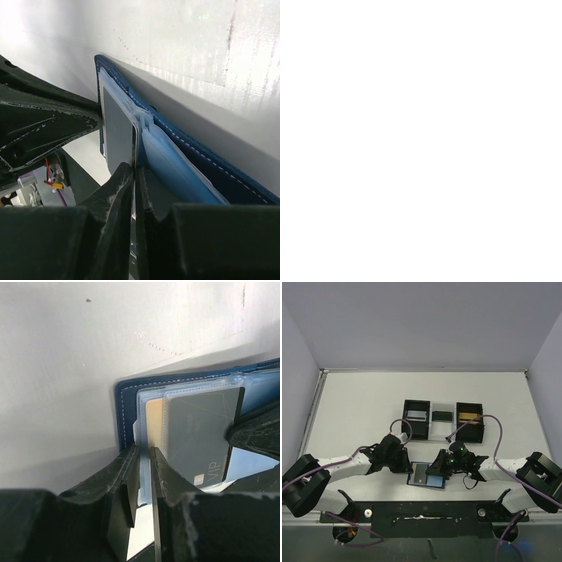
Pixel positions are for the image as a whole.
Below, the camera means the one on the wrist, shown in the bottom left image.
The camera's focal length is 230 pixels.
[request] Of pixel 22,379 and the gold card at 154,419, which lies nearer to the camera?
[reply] pixel 22,379
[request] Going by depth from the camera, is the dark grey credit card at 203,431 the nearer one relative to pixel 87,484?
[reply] nope
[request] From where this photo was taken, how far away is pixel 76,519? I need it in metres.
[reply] 0.047 metres
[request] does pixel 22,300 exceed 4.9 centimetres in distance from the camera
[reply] yep
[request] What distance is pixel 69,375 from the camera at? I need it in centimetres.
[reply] 11.5 centimetres
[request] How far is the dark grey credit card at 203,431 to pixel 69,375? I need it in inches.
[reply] 3.8 inches
